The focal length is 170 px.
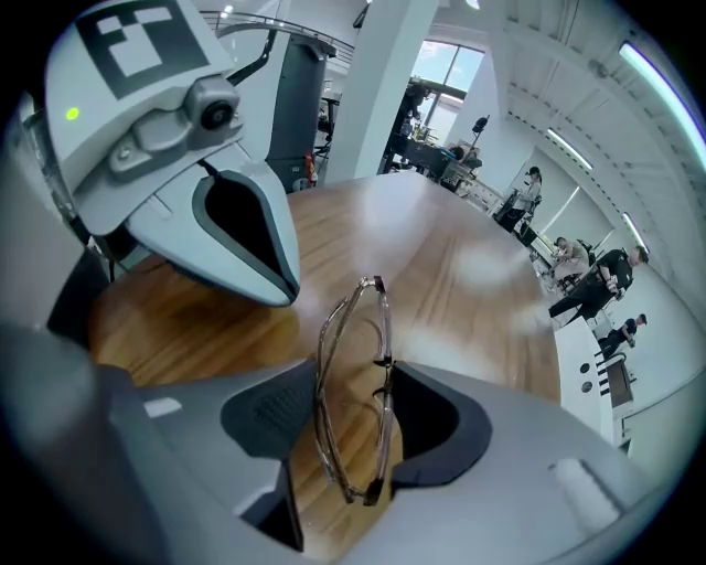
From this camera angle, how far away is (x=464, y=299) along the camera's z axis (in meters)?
0.205

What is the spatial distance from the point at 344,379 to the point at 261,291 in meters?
0.086

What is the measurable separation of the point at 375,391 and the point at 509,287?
0.341m

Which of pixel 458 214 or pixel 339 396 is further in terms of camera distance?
pixel 458 214

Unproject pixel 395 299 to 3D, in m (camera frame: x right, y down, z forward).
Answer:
(0.044, 0.019, 0.173)

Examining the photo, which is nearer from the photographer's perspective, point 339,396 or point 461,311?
point 339,396

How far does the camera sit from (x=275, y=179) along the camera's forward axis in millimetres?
105

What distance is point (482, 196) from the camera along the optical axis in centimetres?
369.0

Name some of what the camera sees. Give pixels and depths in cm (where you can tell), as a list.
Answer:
- desk (464, 276): 23.7 cm
- glasses (384, 321)

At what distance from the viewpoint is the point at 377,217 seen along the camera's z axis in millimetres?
271

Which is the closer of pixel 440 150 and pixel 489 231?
pixel 489 231

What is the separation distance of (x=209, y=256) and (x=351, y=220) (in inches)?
8.12

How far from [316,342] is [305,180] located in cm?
123.8

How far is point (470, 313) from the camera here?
0.191 m

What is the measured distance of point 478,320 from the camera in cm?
18.8

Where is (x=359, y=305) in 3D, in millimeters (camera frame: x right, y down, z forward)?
(5, 23, 159)

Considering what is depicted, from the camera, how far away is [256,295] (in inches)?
3.50

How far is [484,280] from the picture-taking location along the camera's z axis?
0.250m
